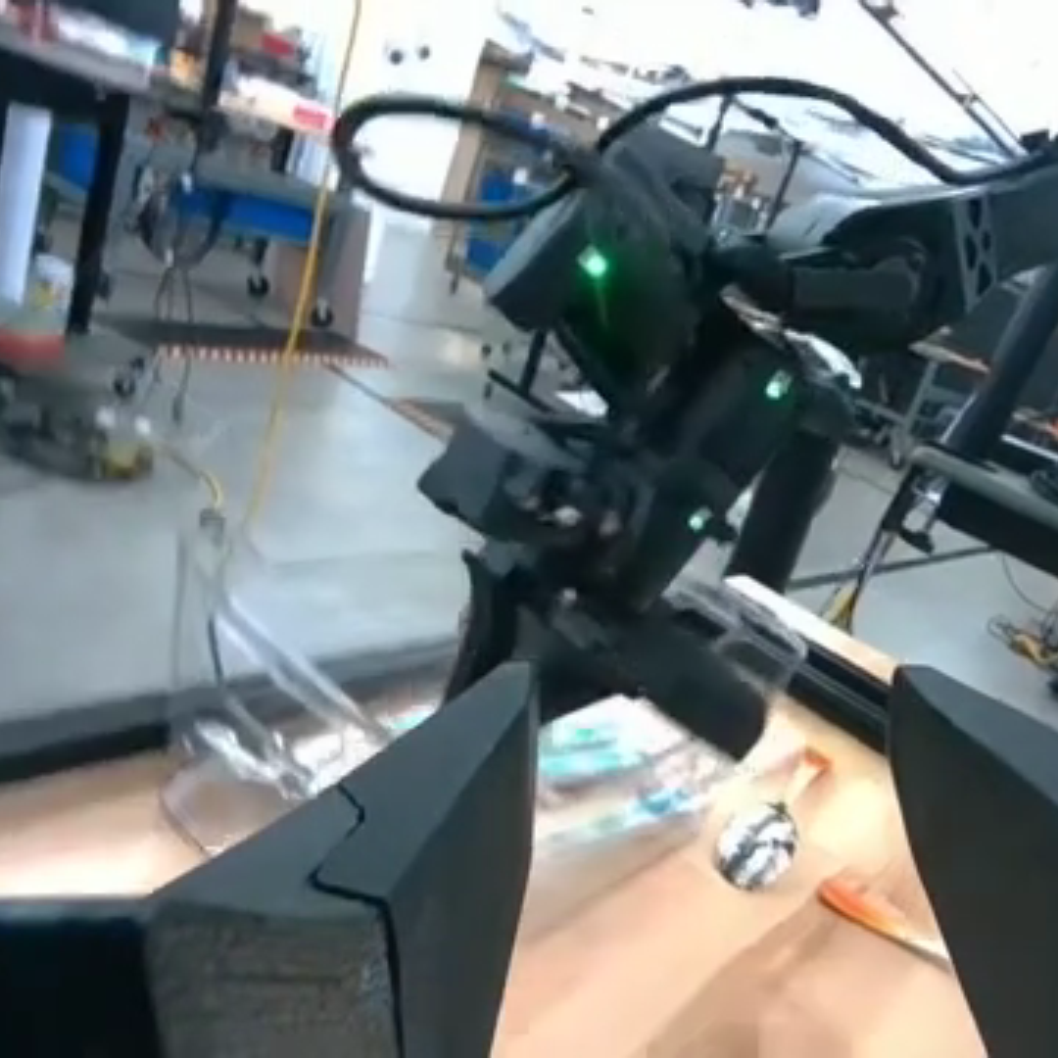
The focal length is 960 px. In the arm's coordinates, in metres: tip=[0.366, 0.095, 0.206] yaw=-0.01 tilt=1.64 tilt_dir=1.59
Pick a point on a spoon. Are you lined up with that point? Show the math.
Spoon: at (756, 847)
Going straight down, the gripper lands: below the picture
Offset right in the picture ≈ 0.131 m
Offset up in the picture ≈ 0.314 m
Picture right, in the arm's axes = (cos(yaw), sin(yaw)) = (cos(-0.01), sin(-0.01)) = (1.000, -0.010)
Picture up, in the arm's axes = (-sin(yaw), cos(yaw)) = (0.010, 1.000)
Move = offset right × picture right + offset up × picture up = 0.131 × (1.000, -0.010) + 0.314 × (0.010, 1.000) = (0.134, 0.313) m
Goal = tip + move = (0.366, 0.095) + (0.134, 0.313) = (0.500, 0.408) m
Length of the move = √(0.134² + 0.313²) = 0.340 m
Lined up (within 0.02 m)? 0.340 ≥ 0.02, so no
